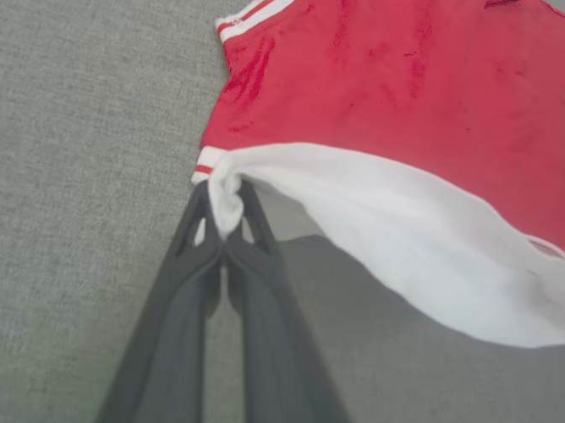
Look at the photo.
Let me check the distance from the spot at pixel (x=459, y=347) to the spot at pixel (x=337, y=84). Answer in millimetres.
145
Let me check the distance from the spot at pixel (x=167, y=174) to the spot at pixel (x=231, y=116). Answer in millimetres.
43
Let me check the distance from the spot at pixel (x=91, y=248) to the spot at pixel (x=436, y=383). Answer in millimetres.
165
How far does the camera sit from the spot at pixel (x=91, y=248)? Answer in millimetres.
157
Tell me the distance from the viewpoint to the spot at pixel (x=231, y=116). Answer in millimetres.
195
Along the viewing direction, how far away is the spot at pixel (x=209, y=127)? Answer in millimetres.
190
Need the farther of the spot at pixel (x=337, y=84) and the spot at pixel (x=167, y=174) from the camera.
spot at pixel (x=337, y=84)
